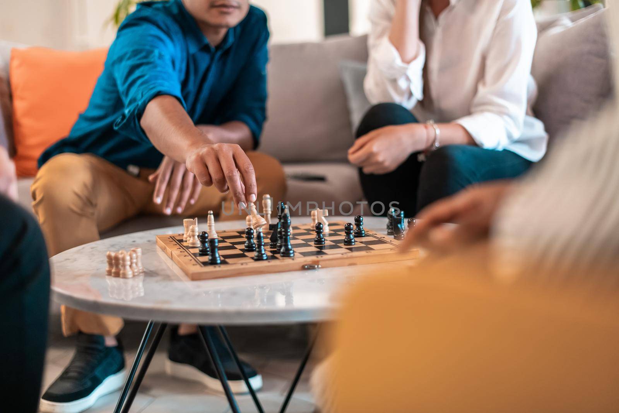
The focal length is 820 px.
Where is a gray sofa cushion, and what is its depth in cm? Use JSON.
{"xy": [572, 72], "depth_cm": 243.1}
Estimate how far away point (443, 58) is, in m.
2.422
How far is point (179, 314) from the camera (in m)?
1.428
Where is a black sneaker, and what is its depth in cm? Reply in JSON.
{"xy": [202, 366], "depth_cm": 216.0}
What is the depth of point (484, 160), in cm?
217.5
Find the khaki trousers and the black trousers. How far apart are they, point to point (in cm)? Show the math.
Khaki trousers: pixel (113, 202), depth ≈ 227.1 cm
Black trousers: pixel (433, 170), depth ≈ 211.0 cm
Gap across the image ≈ 86.4 cm
Depth gap = 227.1 - 211.0 = 16.1 cm
Total distance = sqrt(gap across the image^2 + depth gap^2) = sqrt(86.4^2 + 16.1^2) = 87.9 cm
